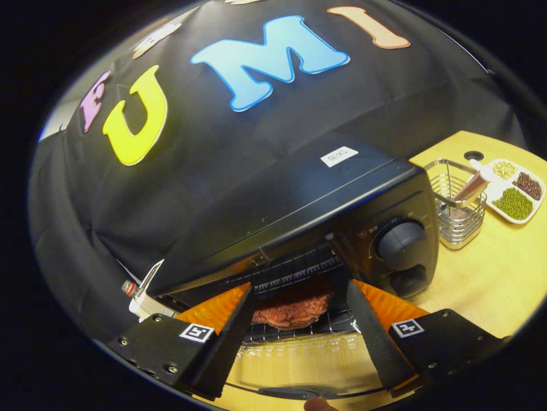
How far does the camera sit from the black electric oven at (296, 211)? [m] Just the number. 0.12
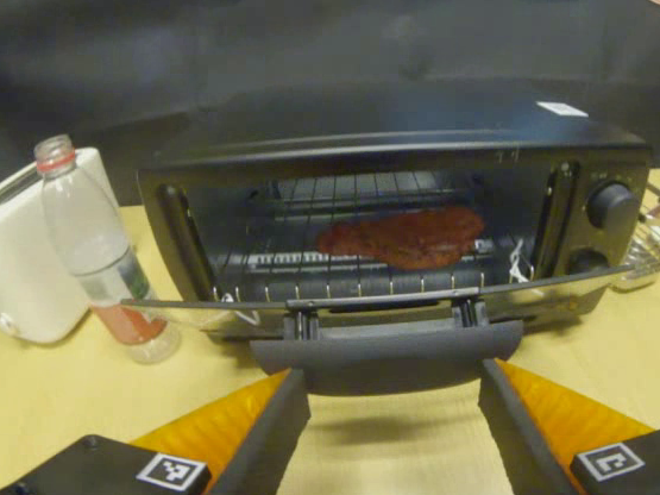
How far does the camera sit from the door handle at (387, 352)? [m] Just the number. 0.15
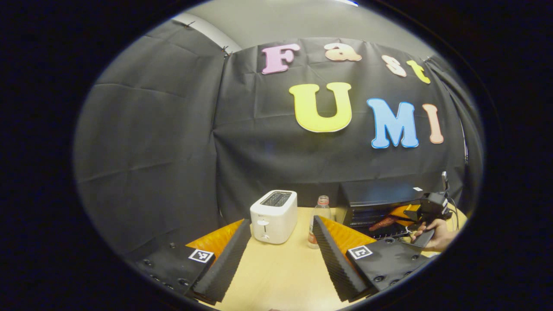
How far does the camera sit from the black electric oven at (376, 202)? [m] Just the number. 0.30
